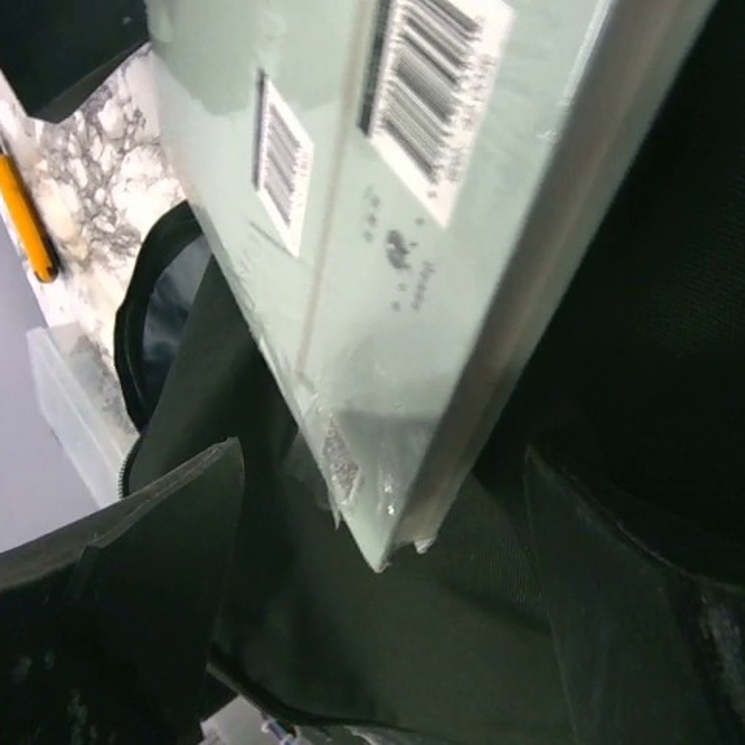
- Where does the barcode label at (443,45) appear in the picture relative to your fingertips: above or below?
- Above.
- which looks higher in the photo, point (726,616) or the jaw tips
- The jaw tips.
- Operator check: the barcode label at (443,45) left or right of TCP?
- Right.
